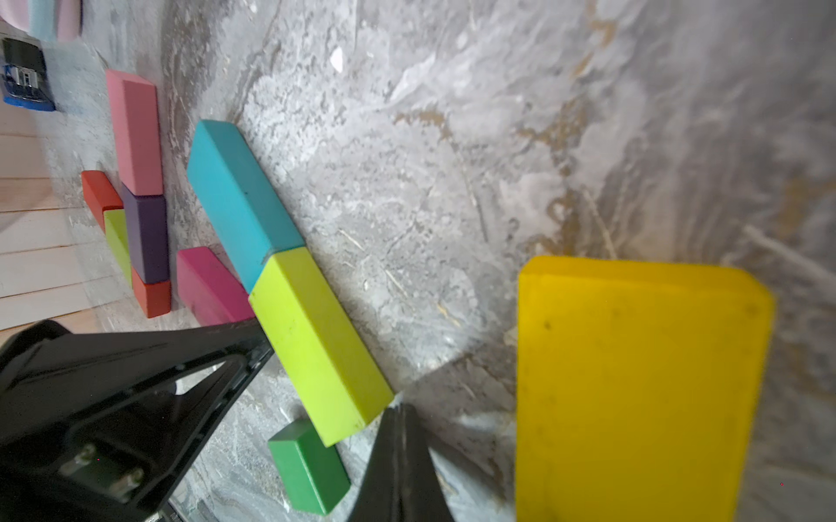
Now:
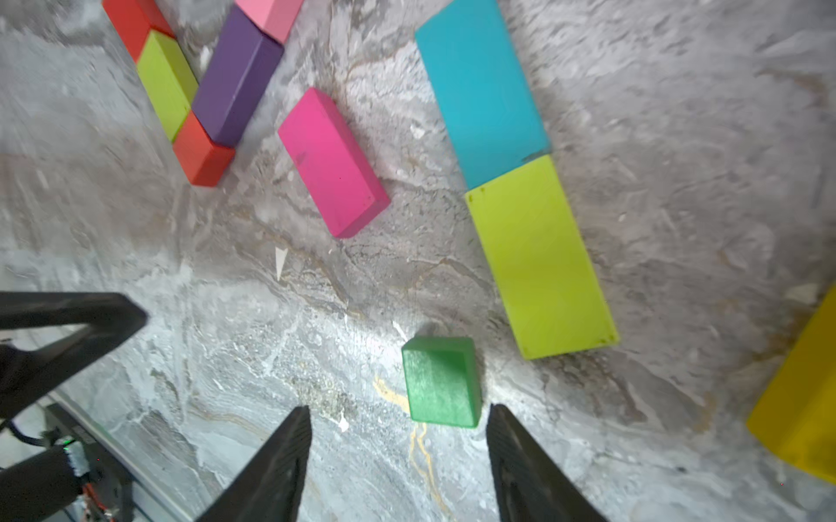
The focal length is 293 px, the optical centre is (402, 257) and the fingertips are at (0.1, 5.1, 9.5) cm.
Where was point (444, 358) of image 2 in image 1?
[302, 444]
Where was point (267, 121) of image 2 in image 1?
[174, 255]
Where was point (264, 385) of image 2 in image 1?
[239, 472]
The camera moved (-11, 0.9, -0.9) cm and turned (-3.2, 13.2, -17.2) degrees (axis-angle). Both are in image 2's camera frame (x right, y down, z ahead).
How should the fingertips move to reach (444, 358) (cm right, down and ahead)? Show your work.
In image 1: (302, 444)
Lens distortion: small
With the camera's turn undone = (302, 444) rotated by (3.2, -13.2, 17.2) degrees = (168, 394)
Disparity in x = 168 - 444 = -276 px
Pixels from centre = 168 - 402 = -234 px
Depth = (focal length * move right - pixels from centre * move ahead) / disparity = (293 * (-11) - (-234) * (-0.9)) / (-276) = (-3223 - 210.6) / (-276) = -3433.6 / (-276) = 12.4 cm
Right of the camera ~ 1.8 cm
Down from the camera ~ 4.0 cm
From the fingertips = (right, down, depth) - fingertips = (1.8, 4.0, 12.4) - (0.1, 5.1, 9.5) = (1.7, -1.1, 2.9) cm
Is that point where the fingertips would close? no
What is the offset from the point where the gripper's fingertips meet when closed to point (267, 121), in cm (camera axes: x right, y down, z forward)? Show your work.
In image 1: (174, 255)
Lens distortion: small
With the camera's turn undone = (174, 255) rotated by (3.2, -13.2, 17.2) degrees = (55, 139)
Disparity in x = 55 - 267 = -212 px
Pixels from centre = 55 - 402 = -347 px
Depth = (focal length * move right - pixels from centre * move ahead) / disparity = (293 * (-11) - (-347) * (-0.9)) / (-212) = (-3223 - 312.3) / (-212) = -3535.3 / (-212) = 16.7 cm
Right of the camera ~ -7.7 cm
Down from the camera ~ -7.2 cm
From the fingertips = (right, down, depth) - fingertips = (-7.7, -7.2, 16.7) - (0.1, 5.1, 9.5) = (-7.8, -12.3, 7.2) cm
Is that point where the fingertips would close? no
